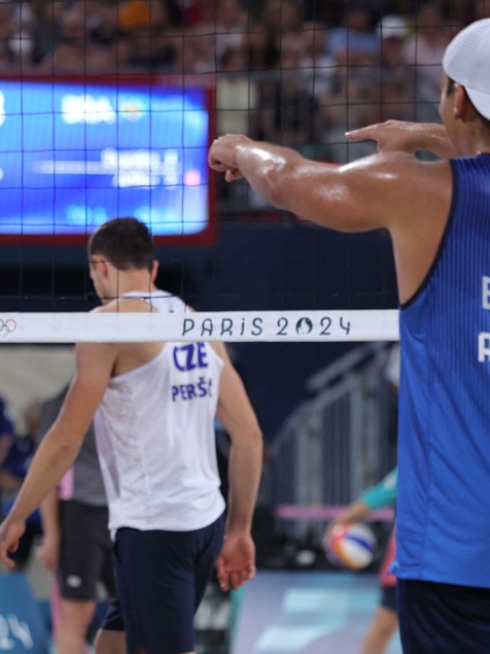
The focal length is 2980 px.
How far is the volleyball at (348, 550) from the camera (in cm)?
1725.0
